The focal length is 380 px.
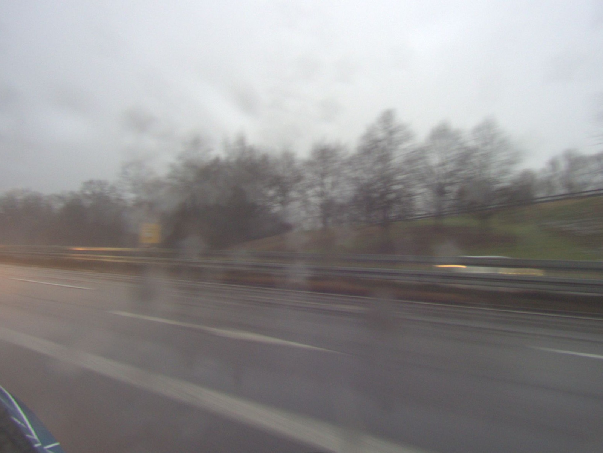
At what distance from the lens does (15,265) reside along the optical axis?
82.0 ft

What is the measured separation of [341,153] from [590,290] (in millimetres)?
52630

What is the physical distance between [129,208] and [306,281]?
38.6 meters

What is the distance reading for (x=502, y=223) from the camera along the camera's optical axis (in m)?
46.7

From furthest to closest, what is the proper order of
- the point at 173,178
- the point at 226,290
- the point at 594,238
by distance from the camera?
the point at 173,178, the point at 594,238, the point at 226,290

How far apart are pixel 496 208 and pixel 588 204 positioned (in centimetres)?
1071

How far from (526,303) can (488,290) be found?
1.04 m

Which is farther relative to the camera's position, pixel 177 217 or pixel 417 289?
pixel 177 217

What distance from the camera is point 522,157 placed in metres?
34.0

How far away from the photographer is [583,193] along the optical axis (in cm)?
4092

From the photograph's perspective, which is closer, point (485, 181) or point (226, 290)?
point (226, 290)

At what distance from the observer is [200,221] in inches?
2014

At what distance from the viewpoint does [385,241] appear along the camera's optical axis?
37534mm

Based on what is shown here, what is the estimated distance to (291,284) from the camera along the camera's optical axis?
12536mm

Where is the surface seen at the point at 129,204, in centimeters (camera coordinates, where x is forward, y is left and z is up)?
(4645, 2064, 262)

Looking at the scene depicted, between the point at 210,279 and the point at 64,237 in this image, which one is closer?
the point at 210,279

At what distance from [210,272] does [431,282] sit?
9888 millimetres

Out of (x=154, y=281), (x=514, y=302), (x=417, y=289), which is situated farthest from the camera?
(x=154, y=281)

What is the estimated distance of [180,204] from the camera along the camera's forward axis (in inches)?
1949

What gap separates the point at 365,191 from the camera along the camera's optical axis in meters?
34.3

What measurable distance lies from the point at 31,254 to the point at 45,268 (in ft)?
18.8

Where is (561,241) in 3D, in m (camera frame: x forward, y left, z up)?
(33.98, -24.30, -1.35)

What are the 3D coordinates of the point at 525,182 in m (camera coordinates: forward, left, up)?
(34.15, -20.92, 3.95)
